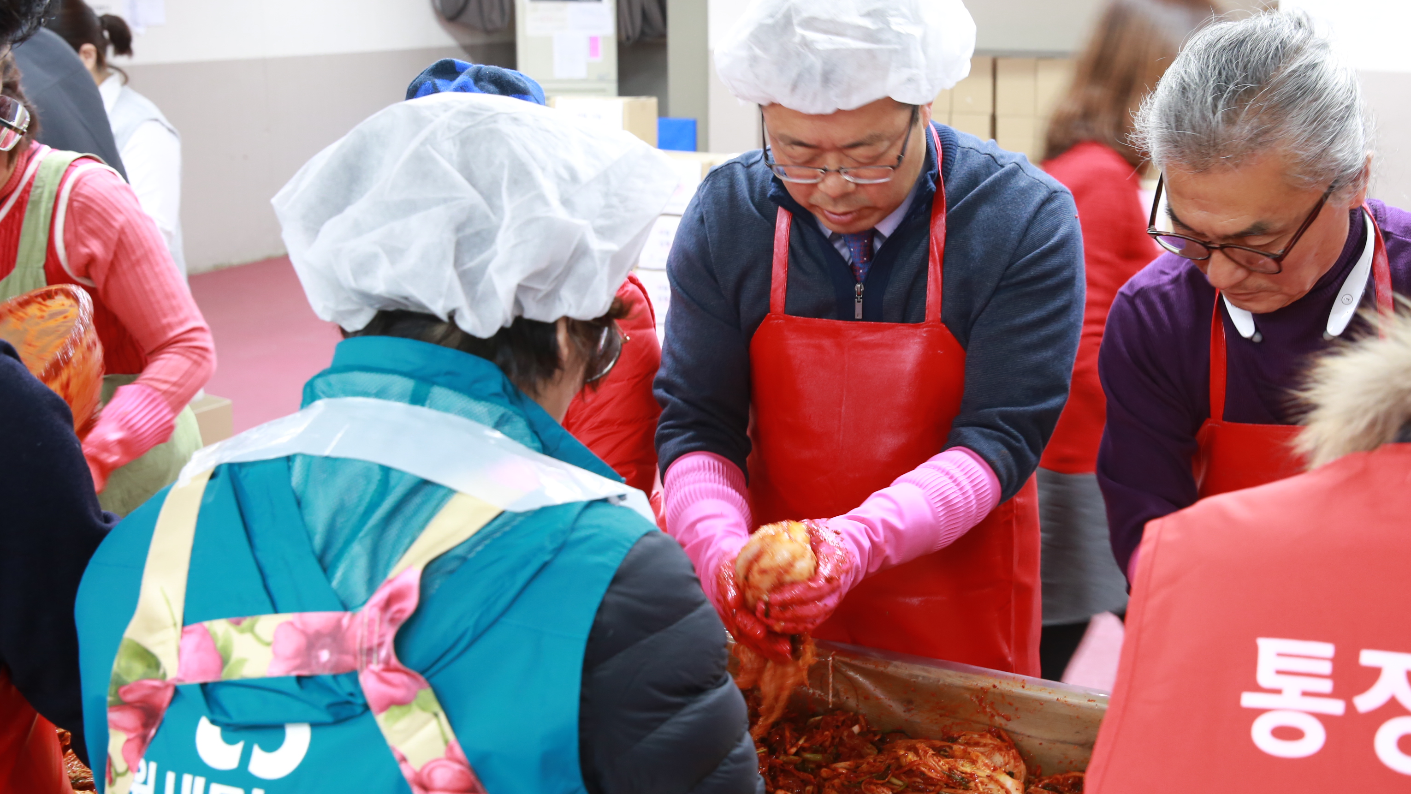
Prompt: When you look at this picture and think about how far things are from the camera, which would you say is nearer, the white hairnet cap at <471, 214> or the man wearing glasses at <868, 336>? Tell me briefly.
Response: The white hairnet cap is in front.

Prompt: how big is the white hairnet cap at <471, 214> lengthwise
Give it in meters. Tell me briefly.
Response: That's around 0.3 m.

Prompt: The pink rubber glove at <887, 534> — depth? Give it in meters. Tell me briefly.
Response: About 1.8 m.

